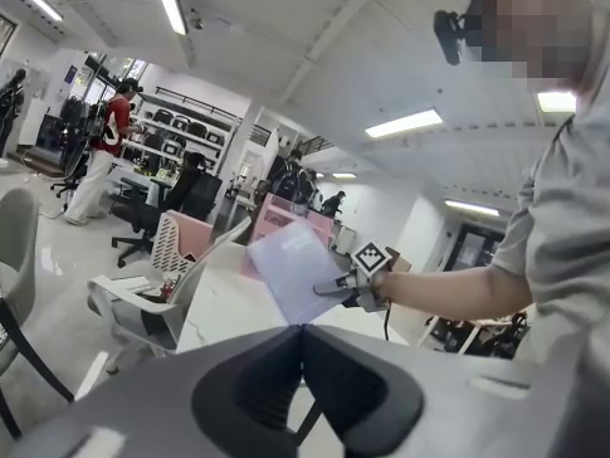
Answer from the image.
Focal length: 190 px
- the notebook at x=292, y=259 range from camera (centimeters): 49.8
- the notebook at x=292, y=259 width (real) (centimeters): 18.3
